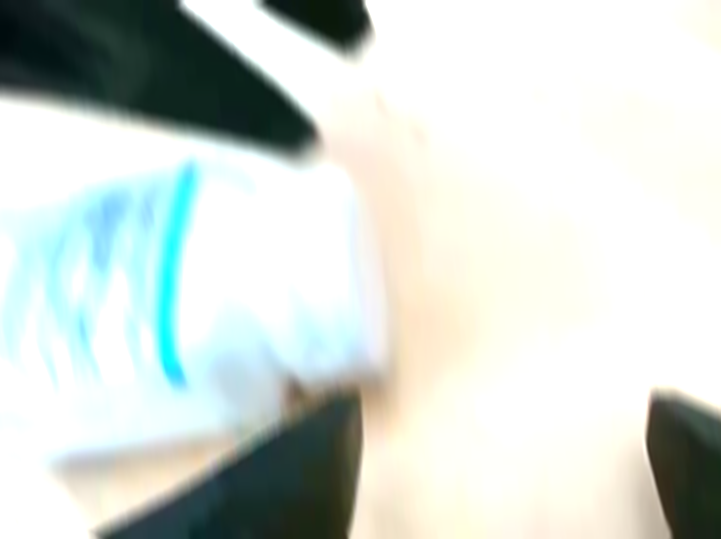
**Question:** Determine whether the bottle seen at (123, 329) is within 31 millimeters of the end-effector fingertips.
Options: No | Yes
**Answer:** No

